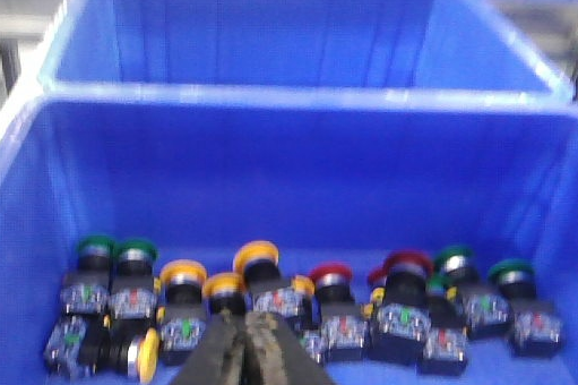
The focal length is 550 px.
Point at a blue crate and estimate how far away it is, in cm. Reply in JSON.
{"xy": [351, 33], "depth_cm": 71.2}
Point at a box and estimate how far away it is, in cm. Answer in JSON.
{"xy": [341, 176], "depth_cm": 45.4}
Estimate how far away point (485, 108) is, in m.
0.421
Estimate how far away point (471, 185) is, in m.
0.469
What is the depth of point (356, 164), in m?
0.447
